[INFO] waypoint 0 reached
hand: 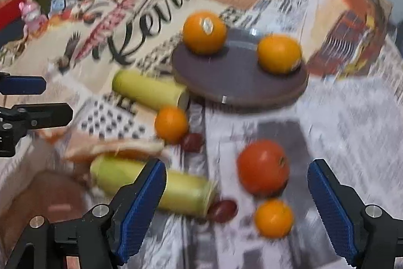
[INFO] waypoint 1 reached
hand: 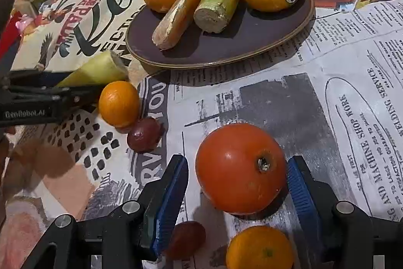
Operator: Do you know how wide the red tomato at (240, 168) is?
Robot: Looks like 4.5 centimetres.
